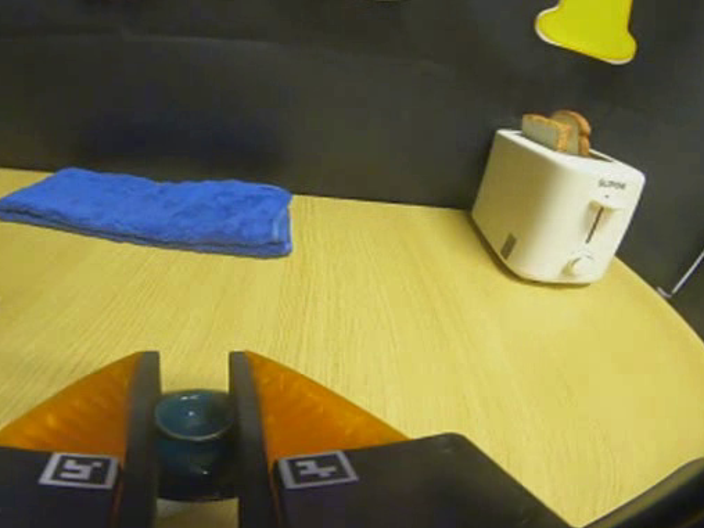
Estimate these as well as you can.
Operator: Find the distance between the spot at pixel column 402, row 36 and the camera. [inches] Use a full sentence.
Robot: The spot at pixel column 402, row 36 has a depth from the camera of 18.0 in.
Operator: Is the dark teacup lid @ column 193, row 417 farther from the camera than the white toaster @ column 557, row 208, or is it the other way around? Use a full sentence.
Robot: In terms of distance to the camera, between the dark teacup lid @ column 193, row 417 and the white toaster @ column 557, row 208 the larger belongs to the white toaster.
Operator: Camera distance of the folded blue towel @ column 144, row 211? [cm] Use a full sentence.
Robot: In camera coordinates, the folded blue towel @ column 144, row 211 has a depth of 43.5 cm.
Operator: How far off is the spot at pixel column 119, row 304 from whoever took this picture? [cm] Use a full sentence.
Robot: The distance between the lens and the spot at pixel column 119, row 304 is 31.7 cm.
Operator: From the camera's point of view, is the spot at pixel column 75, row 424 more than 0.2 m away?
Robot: No.
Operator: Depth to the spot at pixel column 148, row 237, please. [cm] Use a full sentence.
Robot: From the viewpoint of this photo, the spot at pixel column 148, row 237 is 40.7 cm away.
